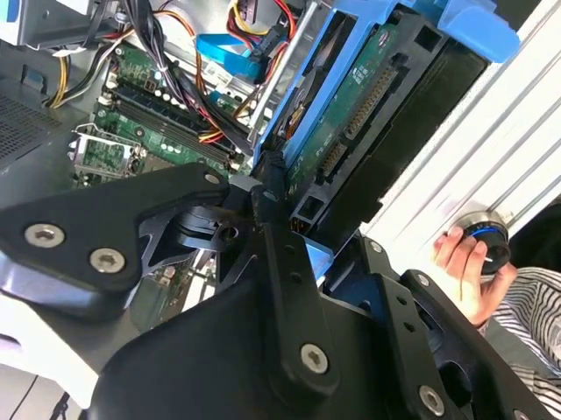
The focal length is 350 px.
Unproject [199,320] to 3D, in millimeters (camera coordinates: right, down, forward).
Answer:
(-15, 22, 67)

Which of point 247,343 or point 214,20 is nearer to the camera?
point 247,343

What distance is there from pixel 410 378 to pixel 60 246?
0.235ft

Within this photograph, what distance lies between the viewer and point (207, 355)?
0.202ft

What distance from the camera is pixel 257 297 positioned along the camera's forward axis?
7.9 centimetres

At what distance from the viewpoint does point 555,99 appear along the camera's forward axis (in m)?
0.377

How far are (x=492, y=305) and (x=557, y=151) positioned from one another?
0.693ft

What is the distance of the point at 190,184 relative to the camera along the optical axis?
10.2 centimetres

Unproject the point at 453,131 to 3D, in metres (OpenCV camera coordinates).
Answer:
(0.201, -0.089, 0.398)

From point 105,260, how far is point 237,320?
0.028m

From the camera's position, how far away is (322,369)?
62 millimetres

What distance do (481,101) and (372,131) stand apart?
353 mm

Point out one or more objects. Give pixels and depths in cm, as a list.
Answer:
- round knob [486, 238]: 42.7 cm

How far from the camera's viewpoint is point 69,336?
0.197 ft

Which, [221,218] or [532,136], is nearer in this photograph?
[221,218]

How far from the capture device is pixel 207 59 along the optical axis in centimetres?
36.1

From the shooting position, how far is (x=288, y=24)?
10.30 inches
